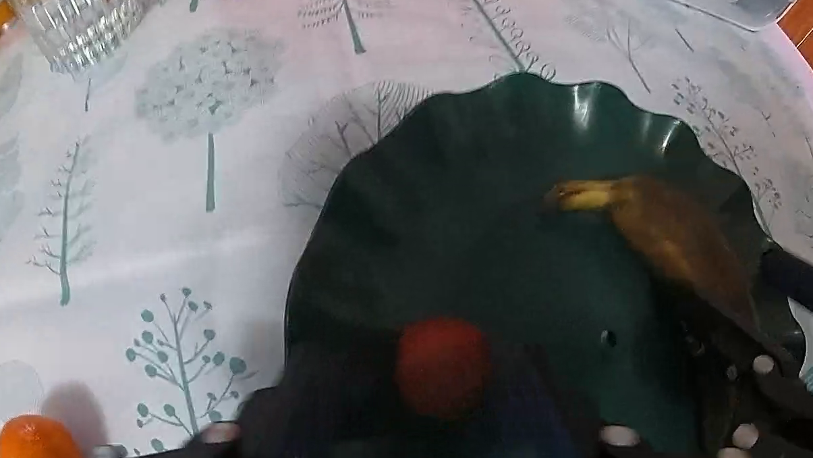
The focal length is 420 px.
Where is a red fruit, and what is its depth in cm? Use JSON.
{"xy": [444, 357], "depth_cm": 11.6}
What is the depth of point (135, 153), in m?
0.168
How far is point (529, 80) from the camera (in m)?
0.172
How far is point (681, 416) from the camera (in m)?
0.142
